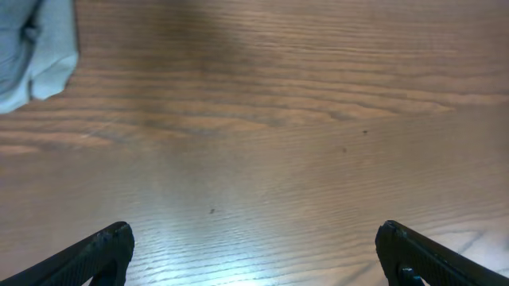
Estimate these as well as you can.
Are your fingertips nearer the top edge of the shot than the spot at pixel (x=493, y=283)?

yes

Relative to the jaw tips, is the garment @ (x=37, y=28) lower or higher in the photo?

higher

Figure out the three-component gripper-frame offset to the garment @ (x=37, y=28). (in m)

0.190 metres to the left; 0.065 metres up; 0.172 metres forward

